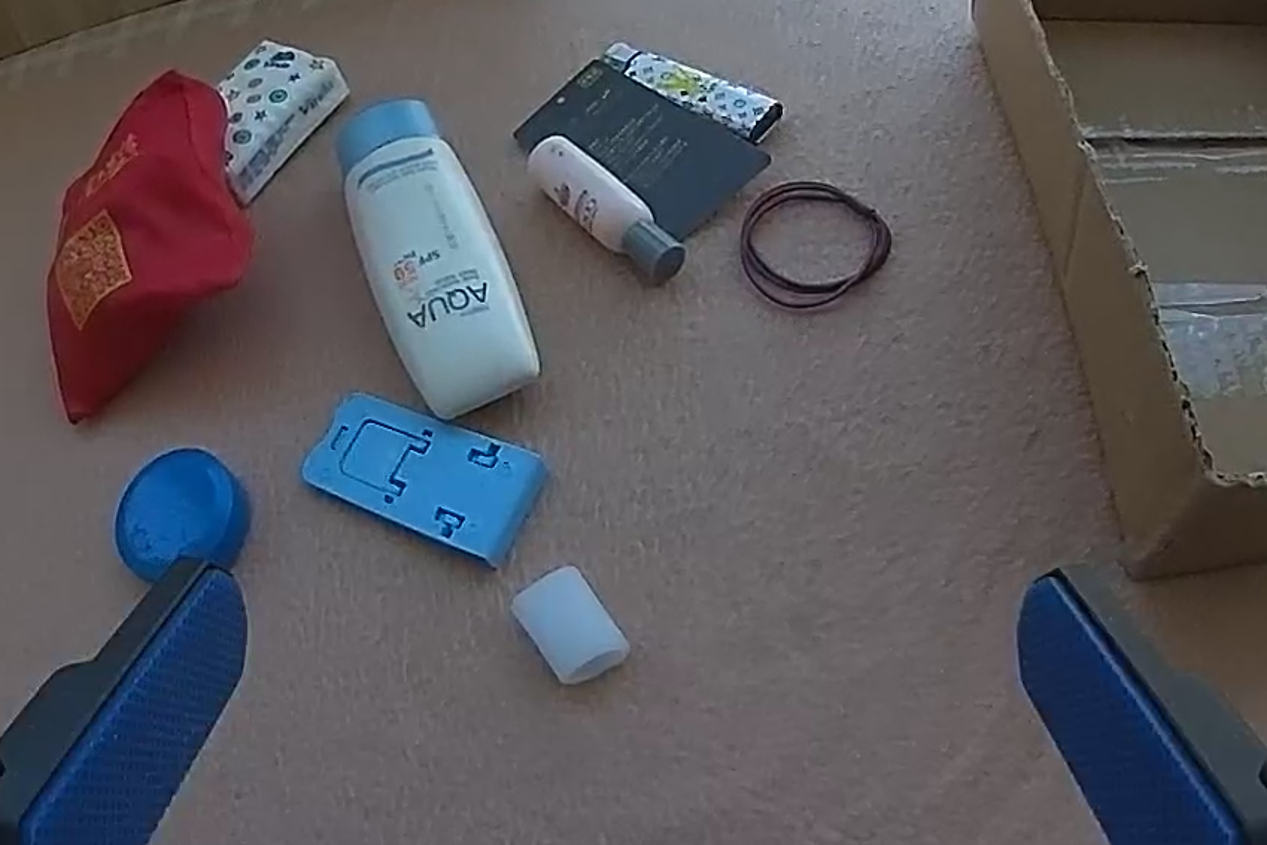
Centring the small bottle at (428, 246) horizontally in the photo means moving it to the right.
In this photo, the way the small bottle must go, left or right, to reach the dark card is right.
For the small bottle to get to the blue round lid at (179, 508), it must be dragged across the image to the left.
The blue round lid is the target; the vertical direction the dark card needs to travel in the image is down.
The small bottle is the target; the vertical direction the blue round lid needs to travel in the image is up.
